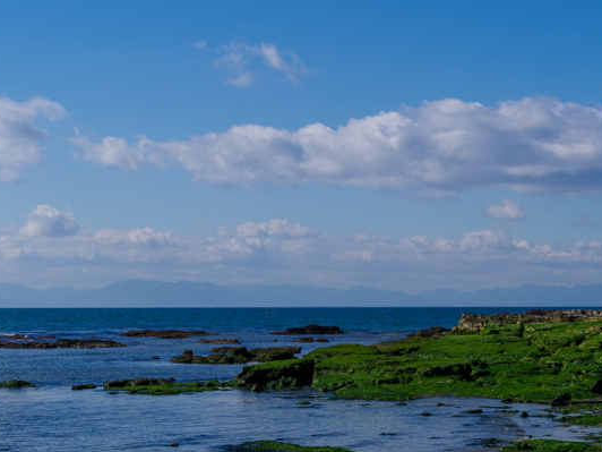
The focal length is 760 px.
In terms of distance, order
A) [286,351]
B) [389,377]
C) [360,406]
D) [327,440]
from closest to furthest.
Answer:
[327,440], [360,406], [389,377], [286,351]

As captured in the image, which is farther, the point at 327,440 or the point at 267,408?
the point at 267,408

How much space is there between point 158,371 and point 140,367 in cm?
384

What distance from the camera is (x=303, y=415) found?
31415mm

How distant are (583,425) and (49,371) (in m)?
42.9

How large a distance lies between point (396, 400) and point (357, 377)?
640cm

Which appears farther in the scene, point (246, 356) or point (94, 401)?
point (246, 356)

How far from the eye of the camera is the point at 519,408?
3119cm

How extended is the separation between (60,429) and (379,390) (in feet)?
54.2

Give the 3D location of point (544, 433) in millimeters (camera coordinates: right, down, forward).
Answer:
(7432, 6424, 24101)

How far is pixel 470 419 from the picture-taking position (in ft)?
92.7

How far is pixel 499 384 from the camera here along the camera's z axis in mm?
37398

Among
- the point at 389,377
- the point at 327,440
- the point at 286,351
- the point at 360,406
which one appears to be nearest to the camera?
the point at 327,440

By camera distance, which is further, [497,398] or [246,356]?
[246,356]

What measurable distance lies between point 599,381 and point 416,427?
10868 millimetres

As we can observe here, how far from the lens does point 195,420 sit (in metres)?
30.2

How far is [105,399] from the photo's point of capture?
38.0 m

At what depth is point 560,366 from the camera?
134ft

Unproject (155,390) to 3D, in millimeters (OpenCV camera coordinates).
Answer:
(-8021, 9093, 40700)

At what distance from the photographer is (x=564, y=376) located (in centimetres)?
3797

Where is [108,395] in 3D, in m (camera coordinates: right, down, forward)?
(-10.44, 9.23, 39.61)

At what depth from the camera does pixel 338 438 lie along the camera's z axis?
25.0 m

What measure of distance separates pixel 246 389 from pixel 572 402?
17902 mm
